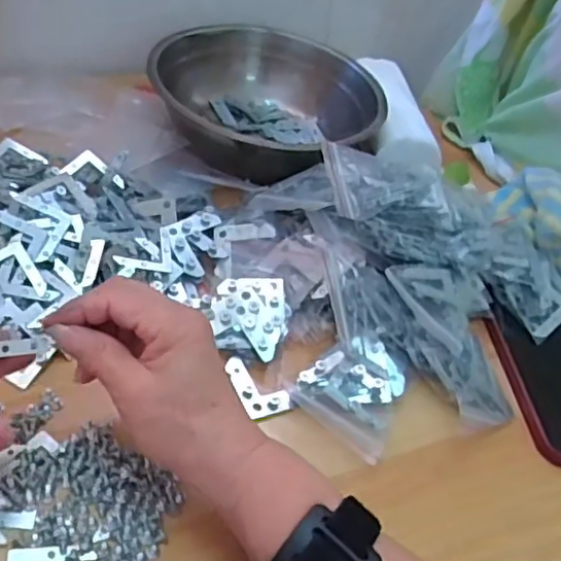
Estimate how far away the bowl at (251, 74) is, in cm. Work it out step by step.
Edges: (145, 65), (375, 140)
Real span ~ 22.8 cm
Span in the image = sqrt((375 - 145)**2 + (140 - 65)**2) = 242 px
Focal length ~ 630 px
Depth = focal length * real span / span in the image = 630 * 22.8 / 242 = 59.4 cm
